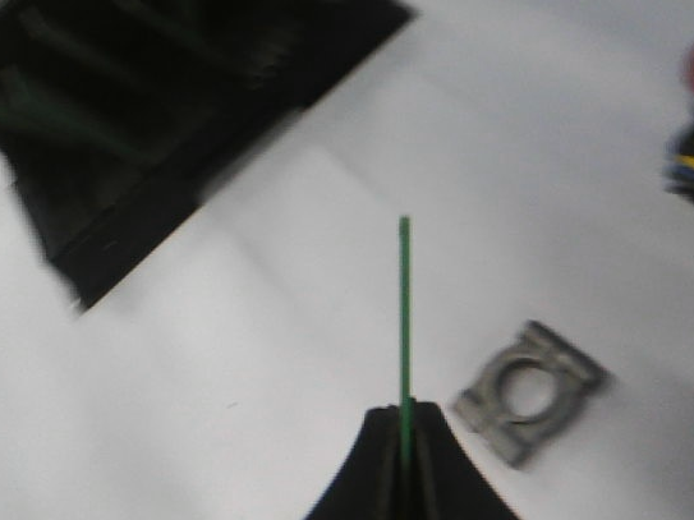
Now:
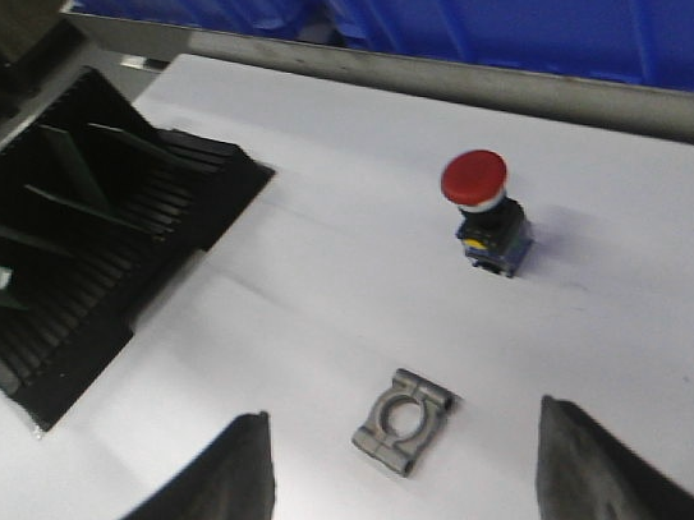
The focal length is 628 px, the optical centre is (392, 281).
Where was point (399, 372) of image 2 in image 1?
[532, 326]
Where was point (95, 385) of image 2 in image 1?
[148, 262]
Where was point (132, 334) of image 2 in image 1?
[197, 205]
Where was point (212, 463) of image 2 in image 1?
on the gripper
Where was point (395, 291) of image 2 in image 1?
[539, 209]
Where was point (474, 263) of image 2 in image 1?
[670, 187]
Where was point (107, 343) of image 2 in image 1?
[166, 214]
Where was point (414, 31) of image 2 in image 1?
out of view
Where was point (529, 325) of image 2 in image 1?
out of view
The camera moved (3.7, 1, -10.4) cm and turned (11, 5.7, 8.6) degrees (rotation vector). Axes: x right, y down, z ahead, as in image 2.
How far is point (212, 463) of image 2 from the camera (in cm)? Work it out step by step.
Same point in image 1: it moves with the camera, so can't triangulate
Depth ≈ 9.2 cm
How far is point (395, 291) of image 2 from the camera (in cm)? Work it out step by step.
Same point in image 1: (539, 209)
Lens distortion: small
With the camera's turn undone = (539, 209) rotated by (-11, -5.7, -8.6) degrees = (471, 314)
Parallax in x = 471 - 395 = 76 px
Pixels from centre = 471 - 392 = 79 px
Depth = (focal length × move right - pixels from centre × move ahead) / parallax = (628 × 3.7 - 79 × (-10.4)) / 76 = (2323.6 - (-821.6)) / 76 = 3145.2 / 76 = 41.4 cm
